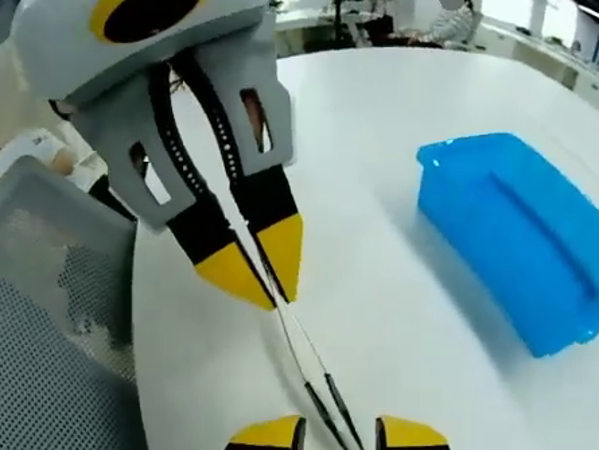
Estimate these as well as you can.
Operator: How far is pixel (347,103) from me, looking through this camera? [centimeters] Use a full sentence.
Robot: Along the camera's viewing axis, pixel (347,103) is 36.5 centimetres out.
Operator: Estimate how far from the lens pixel (442,178) is. [centimeters] Use a full sentence.
Robot: Measured from the camera, pixel (442,178) is 16.8 centimetres away.
Operator: What's the camera-distance offset of pixel (350,191) beyond pixel (306,407)? [centimeters] Use a full sentence.
Robot: Relative to the camera, pixel (350,191) is deeper than pixel (306,407) by 10.7 centimetres.
Operator: Tell me how far into the scene pixel (459,222) sits, measured from the camera. [centimeters] Use a full sentence.
Robot: The camera sees pixel (459,222) at a depth of 16.7 centimetres.
Operator: Estimate how far from the lens pixel (276,236) is. [centimeters] Use a full sentence.
Robot: In this image, the depth of pixel (276,236) is roughly 12.1 centimetres.
Operator: How far away does pixel (391,356) sit from the point where this was shot? [centimeters] Use a full sentence.
Robot: Pixel (391,356) has a depth from the camera of 14.1 centimetres.
